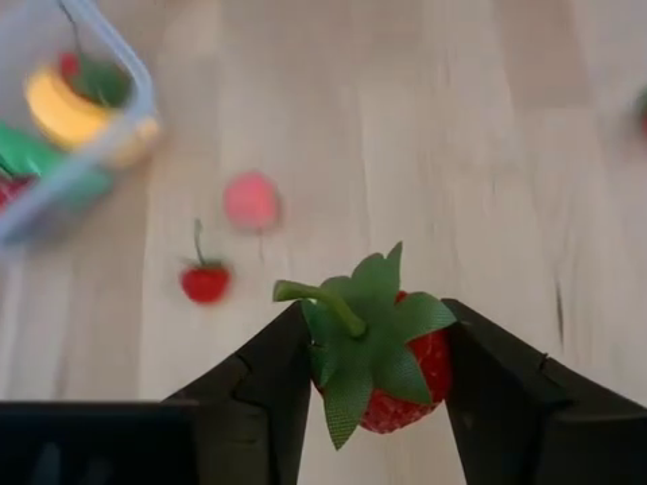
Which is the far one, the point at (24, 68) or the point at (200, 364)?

The point at (24, 68)

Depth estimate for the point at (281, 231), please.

10.4 in

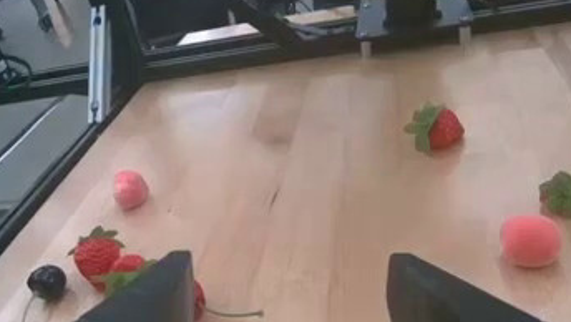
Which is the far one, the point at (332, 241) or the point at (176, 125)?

The point at (176, 125)

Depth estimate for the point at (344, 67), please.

24.9 in

